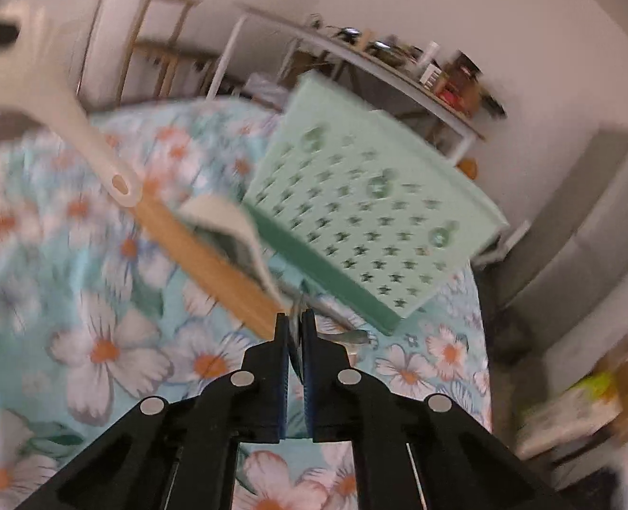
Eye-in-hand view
From pixel [110, 200], how far is pixel [232, 286], in mm?
Answer: 128 mm.
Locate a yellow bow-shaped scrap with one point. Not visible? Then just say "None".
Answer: None
Please tell me the depth of pixel [378, 343] as seen from the camera. Use mm.
Answer: 245 mm.
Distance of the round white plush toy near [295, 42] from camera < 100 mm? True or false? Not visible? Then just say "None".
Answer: None
